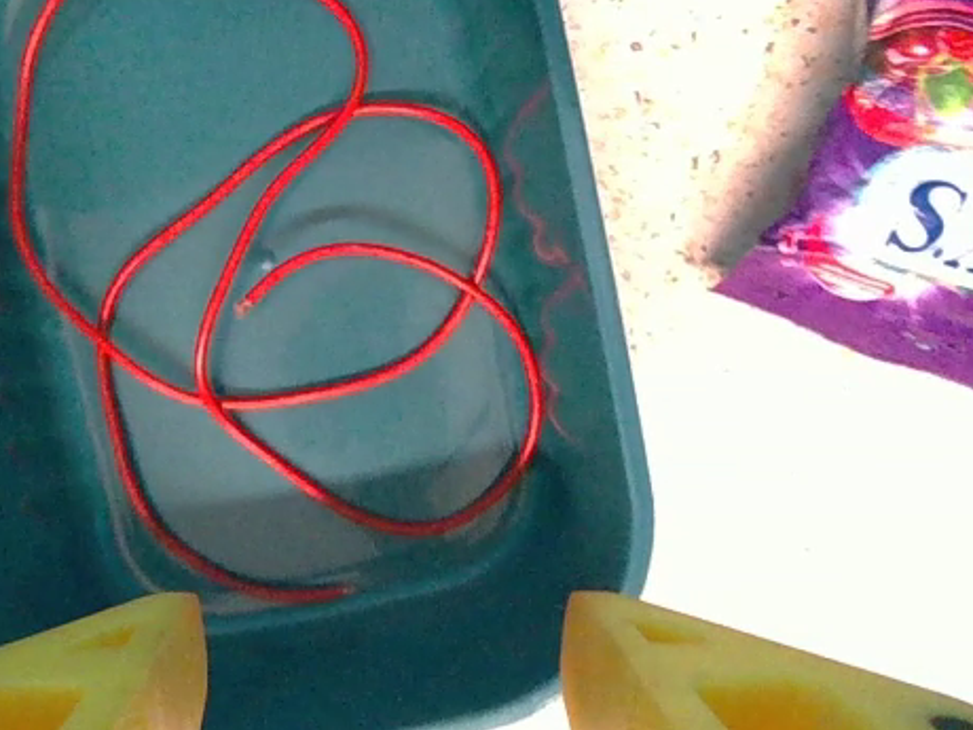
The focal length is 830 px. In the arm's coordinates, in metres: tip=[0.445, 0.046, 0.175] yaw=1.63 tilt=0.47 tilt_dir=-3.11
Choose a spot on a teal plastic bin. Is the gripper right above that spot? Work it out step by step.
Teal plastic bin: at (591, 341)
Where the gripper would land: (372, 447)
Gap right in the picture ≈ 0.052 m
Gap up in the picture ≈ 0.032 m
Picture right, in the arm's axes = (cos(yaw), sin(yaw)) = (cos(1.63), sin(1.63)) = (-0.059, 0.998)
Picture up, in the arm's axes = (-sin(yaw), cos(yaw)) = (-0.998, -0.059)
Move = gap right × picture right + gap up × picture up = 0.052 × (-0.059, 0.998) + 0.032 × (-0.998, -0.059) = (-0.035, 0.050) m
Target = tip + move = (0.445, 0.046) + (-0.035, 0.050) = (0.410, 0.096) m
Length of the move = √((-0.035)² + 0.050²) = 0.061 m
Lined up (within 0.02 m)? 0.061 ≥ 0.02, so no
